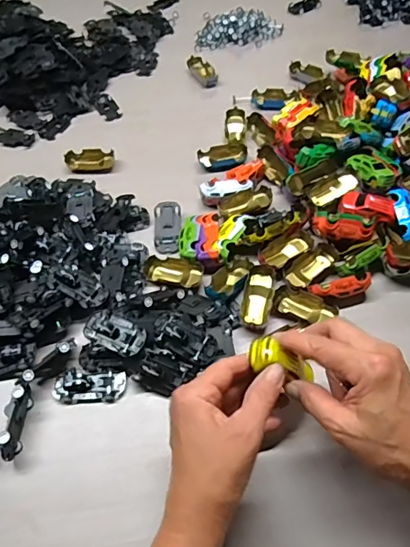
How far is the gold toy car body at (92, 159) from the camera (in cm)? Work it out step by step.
Opposite edges: (64, 160), (115, 160)
Real size ≈ 6.8 cm
Size in the image = 115 − 64 = 51 px
Focal length ≈ 460 px
Depth = focal length × real size / size in the image = 460 × 6.8 / 51 = 61.3 cm
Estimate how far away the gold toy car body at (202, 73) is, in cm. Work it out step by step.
Opposite edges: (188, 58), (215, 85)
Real size ≈ 6.0 cm
Size in the image = √((215 − 188)² + (85 − 58)²) = 38 px
Depth = focal length × real size / size in the image = 460 × 6.0 / 38 = 72.6 cm
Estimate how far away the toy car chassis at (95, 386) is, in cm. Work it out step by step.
Opposite edges: (54, 384), (126, 389)
Real size ≈ 6.6 cm
Size in the image = √((126 − 54)² + (389 − 384)²) = 72 px
Depth = focal length × real size / size in the image = 460 × 6.6 / 72 = 42.2 cm
